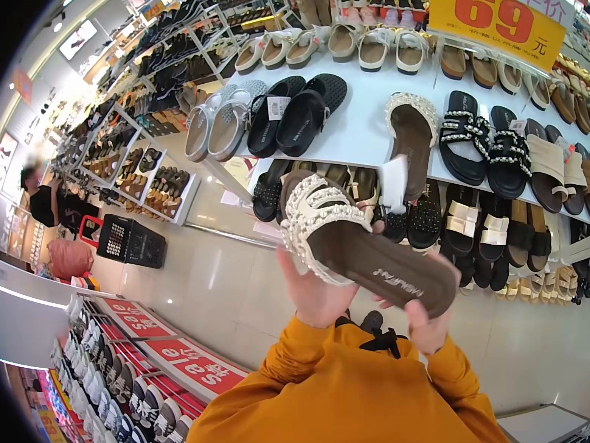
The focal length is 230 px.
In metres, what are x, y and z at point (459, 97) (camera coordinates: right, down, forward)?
(0.339, -0.277, 0.354)

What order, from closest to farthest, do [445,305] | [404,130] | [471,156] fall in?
[445,305] < [471,156] < [404,130]

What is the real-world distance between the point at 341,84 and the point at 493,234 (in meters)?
0.55

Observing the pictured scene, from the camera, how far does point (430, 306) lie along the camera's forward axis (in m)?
0.20

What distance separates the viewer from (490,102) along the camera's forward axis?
33.5 centimetres

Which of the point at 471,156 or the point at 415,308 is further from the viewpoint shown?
the point at 471,156

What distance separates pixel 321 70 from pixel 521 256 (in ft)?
2.58

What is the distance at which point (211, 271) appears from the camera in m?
1.89

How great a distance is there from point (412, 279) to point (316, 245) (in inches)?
4.75

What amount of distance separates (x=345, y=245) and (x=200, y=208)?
2.08 meters

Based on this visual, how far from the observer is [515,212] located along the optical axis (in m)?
0.48

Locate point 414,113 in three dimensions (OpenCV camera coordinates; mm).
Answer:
(217, -208, 363)

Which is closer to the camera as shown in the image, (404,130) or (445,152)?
(445,152)

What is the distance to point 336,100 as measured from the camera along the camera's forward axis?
41.1 centimetres

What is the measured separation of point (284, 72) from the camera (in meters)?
0.54

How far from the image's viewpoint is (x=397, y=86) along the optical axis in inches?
16.71

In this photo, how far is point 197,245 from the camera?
194.3 centimetres

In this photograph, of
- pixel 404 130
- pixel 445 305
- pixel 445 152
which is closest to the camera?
pixel 445 305

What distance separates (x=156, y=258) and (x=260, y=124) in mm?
1893

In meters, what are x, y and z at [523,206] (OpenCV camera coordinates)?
(0.728, -0.061, 0.476)

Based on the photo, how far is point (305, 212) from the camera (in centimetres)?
22.6

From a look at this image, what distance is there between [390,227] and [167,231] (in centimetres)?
206.0
